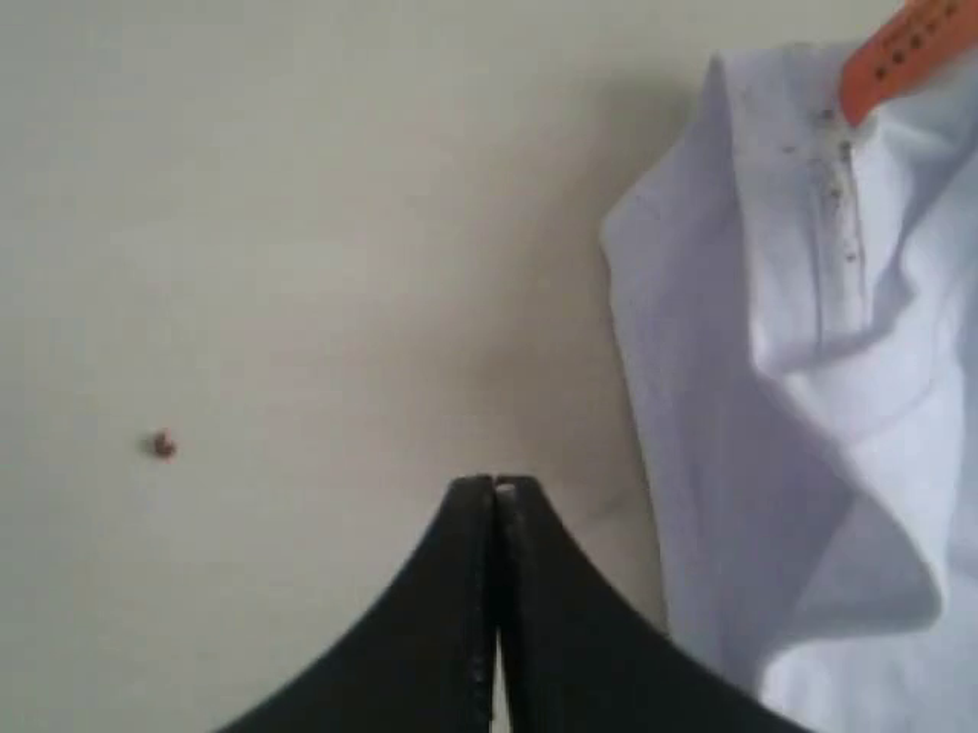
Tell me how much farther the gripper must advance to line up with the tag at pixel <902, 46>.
5.3in.

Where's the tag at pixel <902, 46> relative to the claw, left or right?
Right.

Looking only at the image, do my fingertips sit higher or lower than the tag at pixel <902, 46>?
Lower.

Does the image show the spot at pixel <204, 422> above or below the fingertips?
Above.

